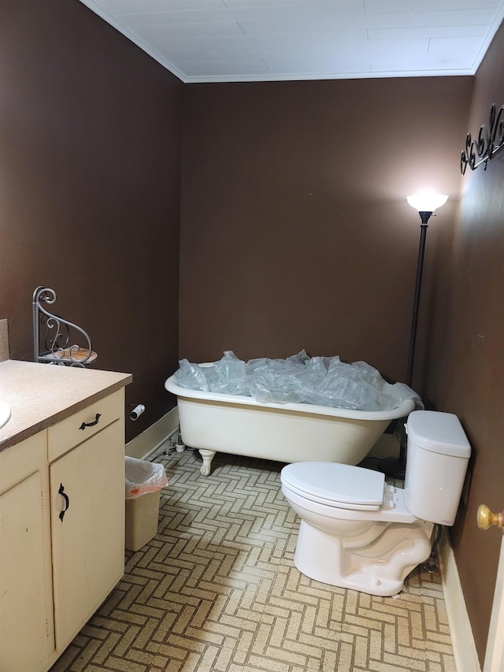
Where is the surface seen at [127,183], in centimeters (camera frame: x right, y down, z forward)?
(-67, -82, 271)

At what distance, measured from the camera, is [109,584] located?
1.80 m

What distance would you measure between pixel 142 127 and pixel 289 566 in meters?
2.39

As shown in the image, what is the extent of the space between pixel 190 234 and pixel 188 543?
6.60 ft

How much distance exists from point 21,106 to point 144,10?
0.81 m

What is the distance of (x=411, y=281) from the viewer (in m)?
3.12

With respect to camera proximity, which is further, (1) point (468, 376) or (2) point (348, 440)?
(2) point (348, 440)

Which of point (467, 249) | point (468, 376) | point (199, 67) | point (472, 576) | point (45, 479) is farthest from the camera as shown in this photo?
point (199, 67)

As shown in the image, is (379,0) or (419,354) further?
(419,354)

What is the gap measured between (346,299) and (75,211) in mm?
1735

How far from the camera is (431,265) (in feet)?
10.1

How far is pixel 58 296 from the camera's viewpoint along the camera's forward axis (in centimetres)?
220

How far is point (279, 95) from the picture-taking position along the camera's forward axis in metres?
3.16

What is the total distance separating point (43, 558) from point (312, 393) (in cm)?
170

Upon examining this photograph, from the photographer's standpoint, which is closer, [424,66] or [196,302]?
[424,66]

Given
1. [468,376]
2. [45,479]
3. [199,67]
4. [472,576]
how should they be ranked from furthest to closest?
[199,67] > [468,376] > [472,576] > [45,479]

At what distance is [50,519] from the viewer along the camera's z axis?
142 centimetres

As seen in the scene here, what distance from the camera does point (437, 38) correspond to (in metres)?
2.44

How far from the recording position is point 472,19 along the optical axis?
222 cm

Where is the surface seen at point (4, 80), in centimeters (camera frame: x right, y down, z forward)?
(-90, -93, 181)

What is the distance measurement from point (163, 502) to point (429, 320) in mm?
1905

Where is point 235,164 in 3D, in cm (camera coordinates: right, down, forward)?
(-11, -114, 331)

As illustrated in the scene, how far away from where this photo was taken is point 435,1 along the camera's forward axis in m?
2.08
